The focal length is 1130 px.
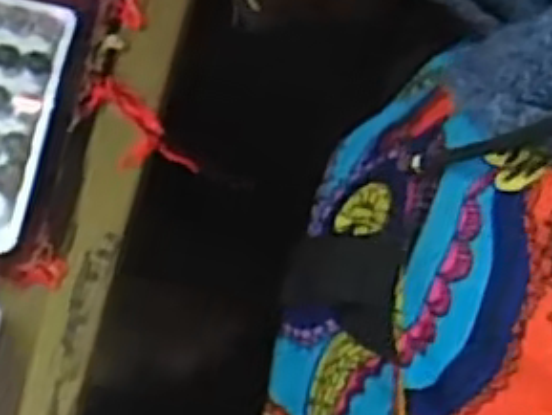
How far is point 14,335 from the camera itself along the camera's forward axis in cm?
40.4

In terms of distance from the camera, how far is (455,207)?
35.2 cm

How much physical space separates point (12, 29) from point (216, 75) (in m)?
0.257

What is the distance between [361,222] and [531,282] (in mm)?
177

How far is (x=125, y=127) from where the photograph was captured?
16.61 inches

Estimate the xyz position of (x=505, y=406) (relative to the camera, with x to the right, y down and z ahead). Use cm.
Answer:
(6.7, 5.9, 33.8)

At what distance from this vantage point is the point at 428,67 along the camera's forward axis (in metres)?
0.594

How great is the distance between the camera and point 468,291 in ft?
1.137

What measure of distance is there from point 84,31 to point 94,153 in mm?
46

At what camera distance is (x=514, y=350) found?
0.335 m

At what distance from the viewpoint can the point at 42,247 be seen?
40.1 centimetres

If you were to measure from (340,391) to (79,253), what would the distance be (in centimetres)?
13.6

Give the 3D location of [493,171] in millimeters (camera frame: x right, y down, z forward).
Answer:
(64, -11, 339)

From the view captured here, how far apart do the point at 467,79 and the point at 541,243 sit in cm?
6.6

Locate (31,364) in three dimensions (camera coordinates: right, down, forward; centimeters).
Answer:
(-8.8, 5.7, 40.1)

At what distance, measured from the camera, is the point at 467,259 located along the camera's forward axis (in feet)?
1.139

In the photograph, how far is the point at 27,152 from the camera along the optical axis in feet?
1.298
